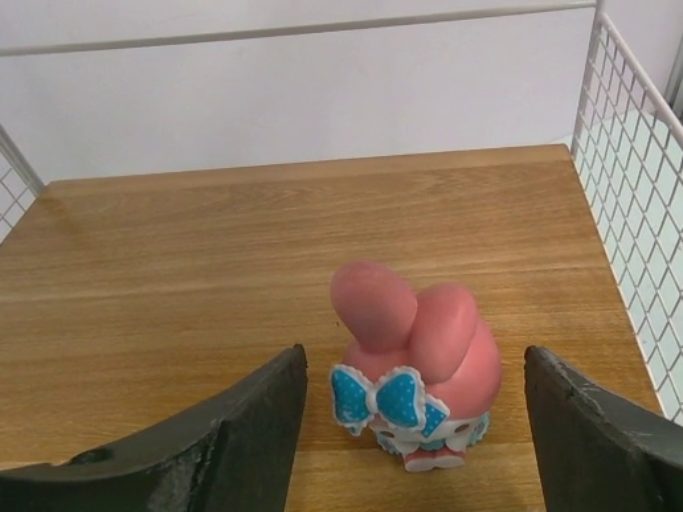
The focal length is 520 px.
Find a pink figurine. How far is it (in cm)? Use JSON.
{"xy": [417, 377], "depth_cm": 12.0}
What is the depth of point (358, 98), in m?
0.528
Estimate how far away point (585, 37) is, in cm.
62.4
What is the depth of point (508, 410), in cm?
17.3
